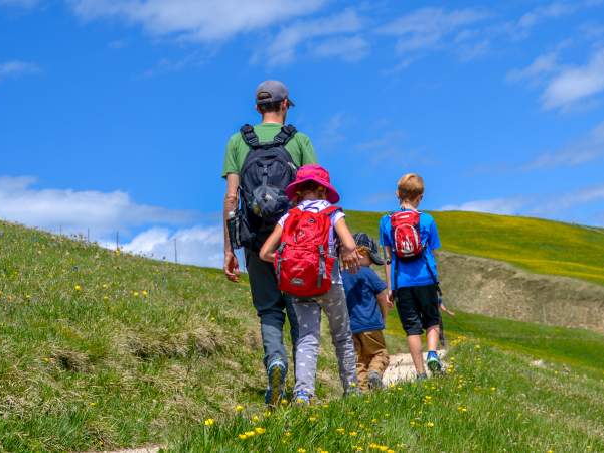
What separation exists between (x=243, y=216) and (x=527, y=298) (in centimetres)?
4970

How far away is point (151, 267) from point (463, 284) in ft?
137

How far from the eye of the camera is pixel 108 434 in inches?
307

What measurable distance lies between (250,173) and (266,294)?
1432mm

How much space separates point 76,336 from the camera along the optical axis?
9.95 metres

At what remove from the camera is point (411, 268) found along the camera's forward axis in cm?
1157

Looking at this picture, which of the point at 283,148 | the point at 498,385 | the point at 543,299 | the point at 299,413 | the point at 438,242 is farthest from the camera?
the point at 543,299

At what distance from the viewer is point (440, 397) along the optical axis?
9.41 meters

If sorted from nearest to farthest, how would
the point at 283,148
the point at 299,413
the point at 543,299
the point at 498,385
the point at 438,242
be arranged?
the point at 299,413
the point at 283,148
the point at 438,242
the point at 498,385
the point at 543,299

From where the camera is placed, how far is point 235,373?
11948 millimetres

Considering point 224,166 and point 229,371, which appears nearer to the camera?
point 224,166

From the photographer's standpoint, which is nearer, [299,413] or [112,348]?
[299,413]

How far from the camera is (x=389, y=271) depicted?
38.8ft

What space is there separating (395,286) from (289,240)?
12.4ft

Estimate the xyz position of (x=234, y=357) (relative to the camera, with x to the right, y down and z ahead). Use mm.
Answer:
(-1116, 2159, 12622)

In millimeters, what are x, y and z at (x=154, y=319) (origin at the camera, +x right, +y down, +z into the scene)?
(-2258, 1426, 11781)

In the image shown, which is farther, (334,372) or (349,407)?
(334,372)

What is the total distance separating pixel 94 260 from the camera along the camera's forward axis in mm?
18240

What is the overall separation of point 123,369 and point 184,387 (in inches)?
32.2

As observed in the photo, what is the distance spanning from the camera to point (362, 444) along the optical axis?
6.33 m

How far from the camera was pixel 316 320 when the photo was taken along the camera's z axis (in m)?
8.81

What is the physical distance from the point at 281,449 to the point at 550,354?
3152cm

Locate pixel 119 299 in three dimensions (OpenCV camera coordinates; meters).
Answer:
(-2.96, 1.18, 12.47)
